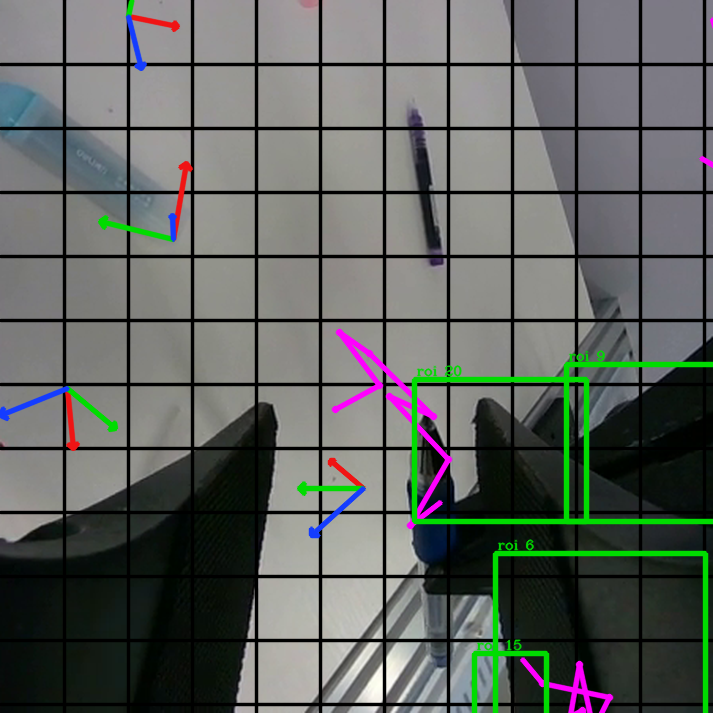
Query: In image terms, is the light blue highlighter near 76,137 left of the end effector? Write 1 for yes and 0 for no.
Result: 1
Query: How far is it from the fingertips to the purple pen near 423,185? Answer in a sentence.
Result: It's 331 mm.
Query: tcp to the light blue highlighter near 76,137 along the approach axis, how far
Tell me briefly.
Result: Looks like 145 mm.
